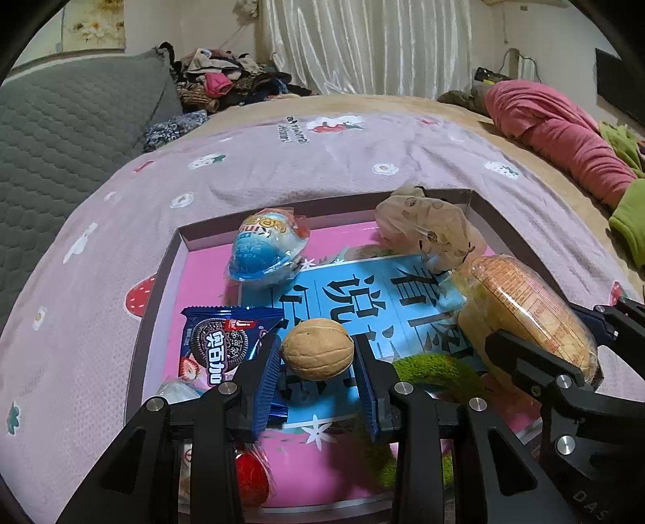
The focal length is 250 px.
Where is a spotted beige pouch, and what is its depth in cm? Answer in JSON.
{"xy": [427, 229], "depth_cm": 15.4}
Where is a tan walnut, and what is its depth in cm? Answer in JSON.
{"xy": [317, 354], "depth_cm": 10.4}
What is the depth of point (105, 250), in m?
0.24
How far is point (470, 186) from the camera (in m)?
0.27
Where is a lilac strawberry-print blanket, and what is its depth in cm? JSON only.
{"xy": [281, 161], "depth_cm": 33.7}
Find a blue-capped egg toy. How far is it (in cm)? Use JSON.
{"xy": [265, 250], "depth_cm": 15.6}
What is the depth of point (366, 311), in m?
0.17
